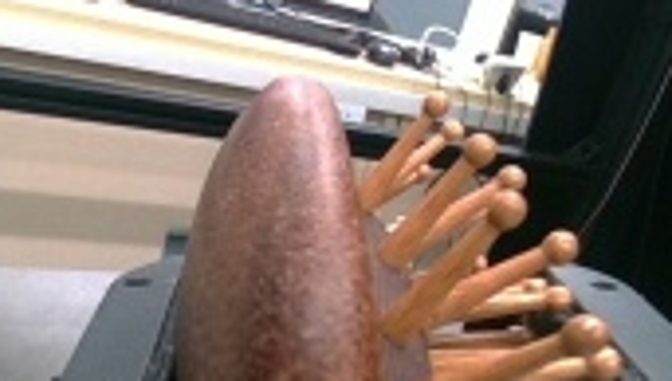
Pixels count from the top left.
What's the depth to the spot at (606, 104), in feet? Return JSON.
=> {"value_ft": 4.4}
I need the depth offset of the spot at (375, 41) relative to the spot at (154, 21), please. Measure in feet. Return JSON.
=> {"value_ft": 1.0}
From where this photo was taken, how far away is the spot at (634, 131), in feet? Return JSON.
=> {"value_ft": 4.3}
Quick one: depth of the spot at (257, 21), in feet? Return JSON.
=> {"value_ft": 5.0}
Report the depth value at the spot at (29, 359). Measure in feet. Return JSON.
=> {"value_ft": 5.4}
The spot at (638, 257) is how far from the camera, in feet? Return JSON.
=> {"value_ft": 4.6}
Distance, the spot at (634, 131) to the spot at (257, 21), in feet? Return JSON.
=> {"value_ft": 2.1}
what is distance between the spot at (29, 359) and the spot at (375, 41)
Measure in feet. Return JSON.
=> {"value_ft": 3.0}
